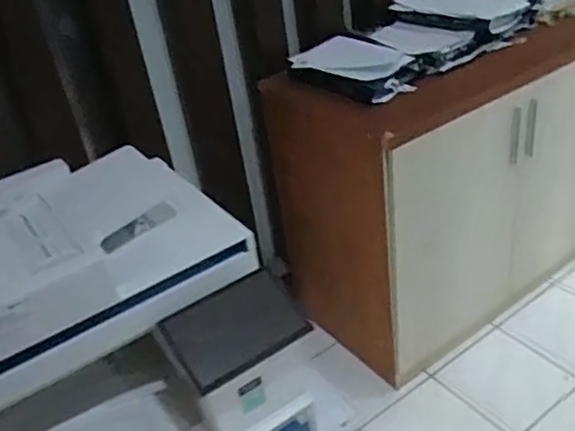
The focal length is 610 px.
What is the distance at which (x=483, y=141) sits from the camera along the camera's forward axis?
1638mm

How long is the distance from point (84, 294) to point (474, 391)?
1.29 meters

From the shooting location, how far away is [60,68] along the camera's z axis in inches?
57.25

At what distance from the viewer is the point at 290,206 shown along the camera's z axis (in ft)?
6.57

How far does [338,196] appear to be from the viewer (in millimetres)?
1786

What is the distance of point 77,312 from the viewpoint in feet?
3.41

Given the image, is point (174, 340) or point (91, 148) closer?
point (174, 340)

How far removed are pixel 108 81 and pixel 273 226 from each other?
803 millimetres

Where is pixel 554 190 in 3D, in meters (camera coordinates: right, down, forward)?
(0.861, -0.080, 1.949)

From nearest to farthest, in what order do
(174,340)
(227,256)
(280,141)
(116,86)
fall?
(174,340) < (227,256) < (116,86) < (280,141)

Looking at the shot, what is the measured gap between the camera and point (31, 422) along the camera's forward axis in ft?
4.12

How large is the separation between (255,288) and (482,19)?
45.13 inches

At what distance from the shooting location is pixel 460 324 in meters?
1.91

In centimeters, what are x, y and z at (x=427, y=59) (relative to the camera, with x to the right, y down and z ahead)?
(38.0, -42.3, 163.7)

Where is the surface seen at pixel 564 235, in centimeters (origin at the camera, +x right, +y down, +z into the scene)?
(97.7, 7.1, 213.8)

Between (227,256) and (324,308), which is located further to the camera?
(324,308)

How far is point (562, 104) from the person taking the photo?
5.821 feet

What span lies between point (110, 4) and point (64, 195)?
19.12 inches

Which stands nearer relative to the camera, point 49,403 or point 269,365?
point 269,365

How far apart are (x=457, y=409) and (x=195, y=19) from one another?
1370 mm

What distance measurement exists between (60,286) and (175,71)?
908mm

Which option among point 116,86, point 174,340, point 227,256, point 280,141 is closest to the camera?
point 174,340

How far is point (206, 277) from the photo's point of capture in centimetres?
118.9
